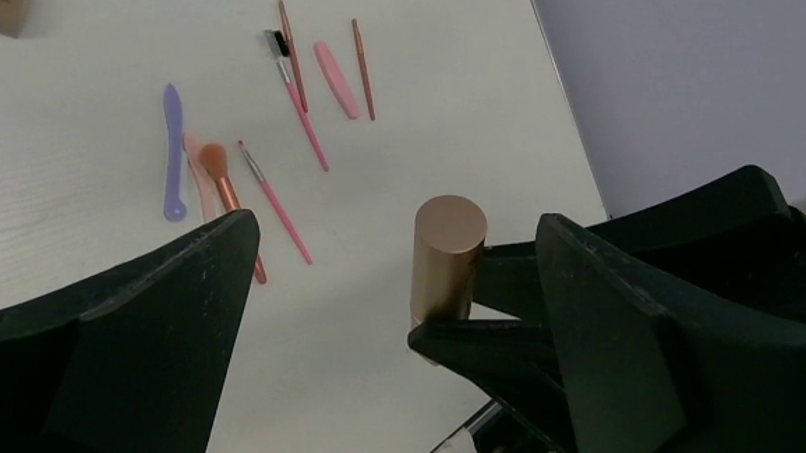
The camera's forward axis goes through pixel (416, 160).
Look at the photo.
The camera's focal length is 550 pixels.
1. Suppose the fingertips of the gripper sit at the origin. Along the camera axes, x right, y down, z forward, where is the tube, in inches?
(0.5, 0.3, -0.1)
